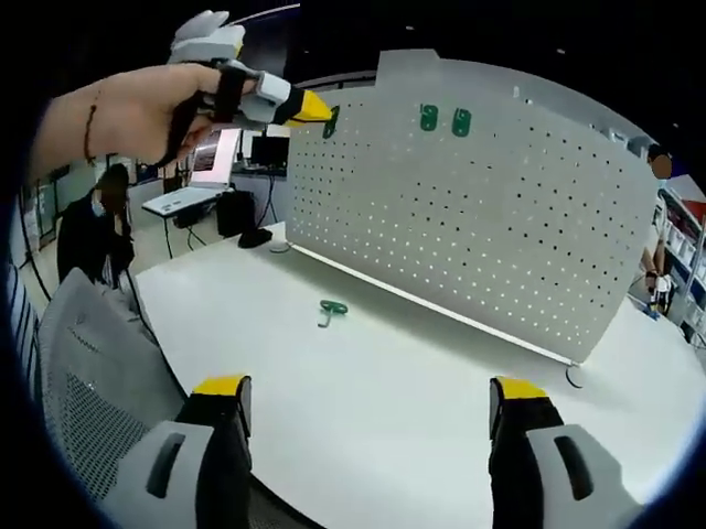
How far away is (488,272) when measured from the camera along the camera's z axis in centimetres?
32.7

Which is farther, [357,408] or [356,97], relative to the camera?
[356,97]

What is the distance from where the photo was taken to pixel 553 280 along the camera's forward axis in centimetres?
26.7

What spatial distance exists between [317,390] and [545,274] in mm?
349

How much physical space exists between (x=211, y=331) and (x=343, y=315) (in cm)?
20.9

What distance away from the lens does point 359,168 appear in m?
0.387

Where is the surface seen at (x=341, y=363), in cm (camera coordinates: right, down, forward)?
(-3.1, 11.6, 27.6)

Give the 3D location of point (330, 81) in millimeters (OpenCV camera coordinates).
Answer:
(-633, -3352, 3071)

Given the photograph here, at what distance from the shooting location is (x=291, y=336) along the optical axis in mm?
303

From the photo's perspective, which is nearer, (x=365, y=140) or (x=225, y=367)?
(x=225, y=367)

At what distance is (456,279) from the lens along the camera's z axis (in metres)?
0.361

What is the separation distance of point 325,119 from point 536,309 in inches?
15.48

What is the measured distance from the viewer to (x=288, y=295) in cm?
38.6

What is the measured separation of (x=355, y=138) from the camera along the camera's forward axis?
36.8 centimetres

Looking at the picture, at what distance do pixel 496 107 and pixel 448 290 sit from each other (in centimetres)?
30.4

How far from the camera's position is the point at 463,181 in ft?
0.989

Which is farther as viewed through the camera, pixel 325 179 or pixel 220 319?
pixel 325 179
